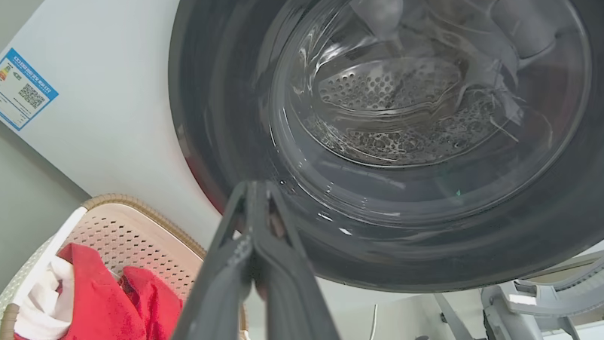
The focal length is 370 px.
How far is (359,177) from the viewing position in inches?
19.05

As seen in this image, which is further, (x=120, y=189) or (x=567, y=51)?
(x=120, y=189)

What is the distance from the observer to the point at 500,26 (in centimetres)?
35.0

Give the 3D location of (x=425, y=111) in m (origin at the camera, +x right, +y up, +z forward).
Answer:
(0.135, 0.065, 0.432)

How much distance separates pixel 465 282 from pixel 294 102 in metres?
0.32

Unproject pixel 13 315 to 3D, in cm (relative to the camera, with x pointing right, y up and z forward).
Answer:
(-26.4, -13.5, 29.9)

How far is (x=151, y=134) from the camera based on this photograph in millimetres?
418

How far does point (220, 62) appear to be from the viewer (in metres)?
0.35

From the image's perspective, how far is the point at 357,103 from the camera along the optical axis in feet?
1.41

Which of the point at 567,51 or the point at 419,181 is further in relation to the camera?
the point at 419,181

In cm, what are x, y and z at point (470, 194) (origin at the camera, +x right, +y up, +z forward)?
(20.0, -3.0, 47.1)

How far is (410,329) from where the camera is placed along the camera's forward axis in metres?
1.65

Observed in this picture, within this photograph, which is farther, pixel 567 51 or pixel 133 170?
pixel 133 170

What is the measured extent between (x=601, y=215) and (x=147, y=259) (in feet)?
1.71

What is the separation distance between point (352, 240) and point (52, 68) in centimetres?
41.6

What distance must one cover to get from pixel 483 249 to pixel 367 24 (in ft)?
0.99

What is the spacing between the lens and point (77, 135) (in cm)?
43.0

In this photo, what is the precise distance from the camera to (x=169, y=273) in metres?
0.48

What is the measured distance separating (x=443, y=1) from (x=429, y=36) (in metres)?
0.04

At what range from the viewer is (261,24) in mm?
337

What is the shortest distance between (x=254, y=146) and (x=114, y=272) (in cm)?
26.9
